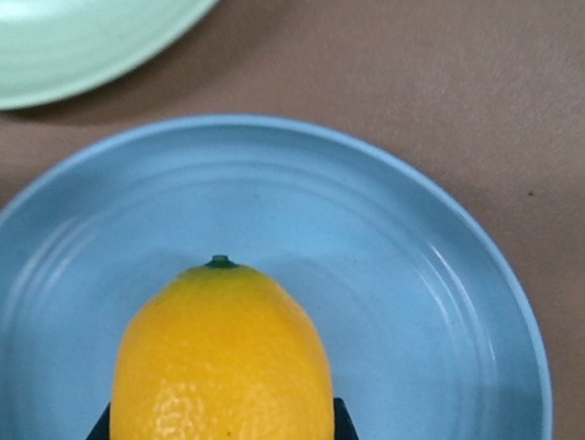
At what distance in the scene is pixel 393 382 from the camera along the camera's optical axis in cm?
16.9

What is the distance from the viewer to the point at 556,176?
0.570 feet

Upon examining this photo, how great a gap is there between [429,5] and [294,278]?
97mm

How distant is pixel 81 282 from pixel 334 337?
0.09m

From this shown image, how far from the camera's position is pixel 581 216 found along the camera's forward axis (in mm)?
176

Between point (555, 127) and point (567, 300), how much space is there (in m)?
0.06

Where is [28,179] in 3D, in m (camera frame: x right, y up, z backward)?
(-0.093, 0.014, -0.174)

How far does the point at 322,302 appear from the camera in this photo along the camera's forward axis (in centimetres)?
16.8

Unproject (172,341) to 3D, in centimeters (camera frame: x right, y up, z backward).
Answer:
(-2.8, -2.9, -11.9)

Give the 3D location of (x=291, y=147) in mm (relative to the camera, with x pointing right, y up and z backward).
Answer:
(0, 22, -158)

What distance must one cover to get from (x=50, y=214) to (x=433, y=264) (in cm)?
12.4

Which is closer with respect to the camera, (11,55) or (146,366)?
(146,366)

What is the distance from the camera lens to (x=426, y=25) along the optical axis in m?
0.17

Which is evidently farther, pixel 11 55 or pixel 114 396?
pixel 11 55

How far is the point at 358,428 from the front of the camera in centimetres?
17.2

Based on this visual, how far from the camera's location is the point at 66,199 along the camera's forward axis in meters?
0.16

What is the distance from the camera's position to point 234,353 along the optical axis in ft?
0.39

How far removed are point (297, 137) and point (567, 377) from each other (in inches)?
5.01

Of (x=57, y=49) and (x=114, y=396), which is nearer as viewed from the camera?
(x=114, y=396)

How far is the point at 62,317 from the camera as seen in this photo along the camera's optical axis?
17.4 centimetres

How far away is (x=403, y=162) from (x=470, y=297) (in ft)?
0.16
